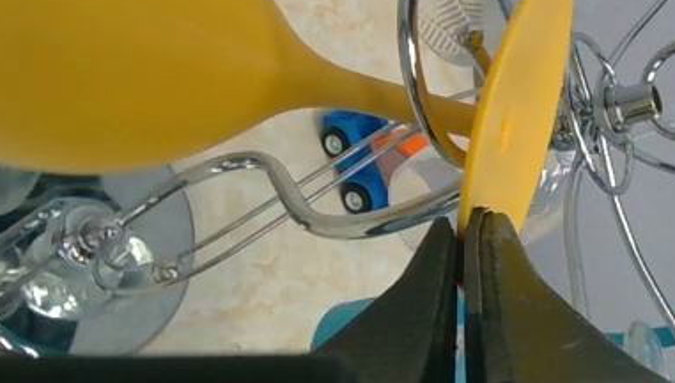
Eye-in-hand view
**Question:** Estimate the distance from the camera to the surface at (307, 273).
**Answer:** ~59.4 cm.

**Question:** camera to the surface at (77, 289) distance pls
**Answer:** ~43.9 cm.

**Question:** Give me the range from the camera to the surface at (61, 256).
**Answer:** ~43.4 cm.

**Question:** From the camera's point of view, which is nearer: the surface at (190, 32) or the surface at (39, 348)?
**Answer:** The surface at (190, 32).

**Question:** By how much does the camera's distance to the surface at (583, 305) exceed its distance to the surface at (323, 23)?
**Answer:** ~10.3 cm.

